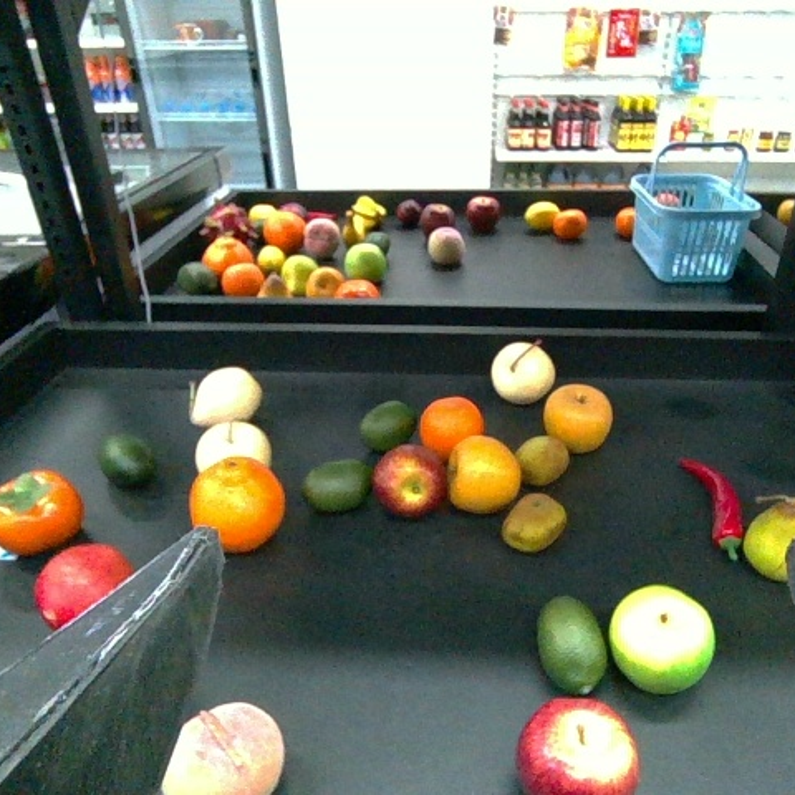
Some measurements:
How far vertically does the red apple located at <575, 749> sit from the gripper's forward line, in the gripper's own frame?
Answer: down 0.373 m
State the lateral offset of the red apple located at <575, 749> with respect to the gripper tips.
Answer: right 0.083 m
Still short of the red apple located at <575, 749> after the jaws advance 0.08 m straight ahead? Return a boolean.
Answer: true
